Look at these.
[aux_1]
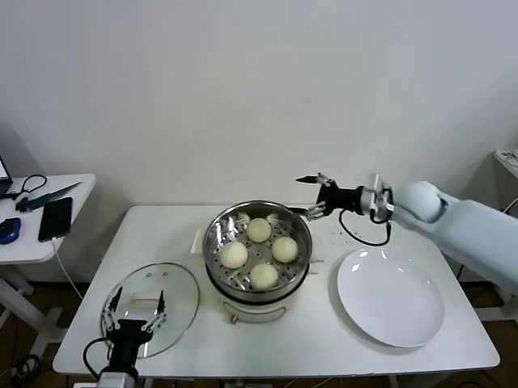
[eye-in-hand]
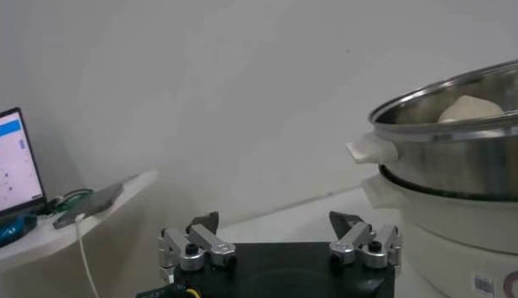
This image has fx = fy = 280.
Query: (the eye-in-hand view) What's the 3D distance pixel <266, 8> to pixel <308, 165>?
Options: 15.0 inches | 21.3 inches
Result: 15.0 inches
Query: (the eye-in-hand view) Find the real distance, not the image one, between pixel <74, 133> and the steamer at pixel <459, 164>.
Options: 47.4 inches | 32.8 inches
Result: 32.8 inches
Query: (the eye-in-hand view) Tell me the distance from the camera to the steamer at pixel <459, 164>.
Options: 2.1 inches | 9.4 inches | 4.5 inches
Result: 9.4 inches
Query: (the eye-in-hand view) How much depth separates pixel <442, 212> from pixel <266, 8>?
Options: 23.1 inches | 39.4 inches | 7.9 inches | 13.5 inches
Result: 13.5 inches
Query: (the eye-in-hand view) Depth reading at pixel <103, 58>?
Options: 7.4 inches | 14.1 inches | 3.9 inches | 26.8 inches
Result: 26.8 inches
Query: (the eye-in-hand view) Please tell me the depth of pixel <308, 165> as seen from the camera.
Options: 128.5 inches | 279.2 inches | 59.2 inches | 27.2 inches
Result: 27.2 inches
